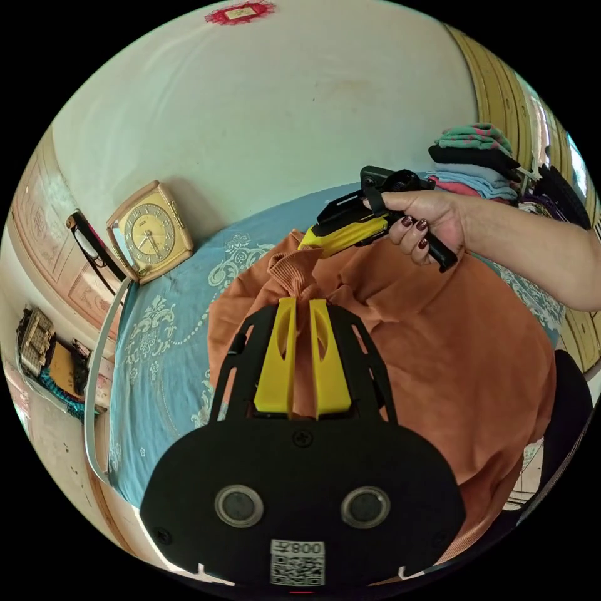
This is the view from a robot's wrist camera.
Taking depth into account, what's the distance between the point at (152, 265) and the point at (179, 224)? A rough figure will do. 30 cm
At what distance from the camera does the point at (169, 296) appear? A rough figure will do. 60 cm
Along the viewing direction, how far away is the point at (152, 265)? A rough figure will do. 71 cm
Which of the two, the point at (179, 224) or the point at (168, 434), is further from the camera? the point at (179, 224)
Which is farther away in this picture, the point at (403, 286) or the point at (392, 446)? the point at (403, 286)
how far away is the point at (400, 283) from the camera in this shot
A rough figure will do. 33 cm
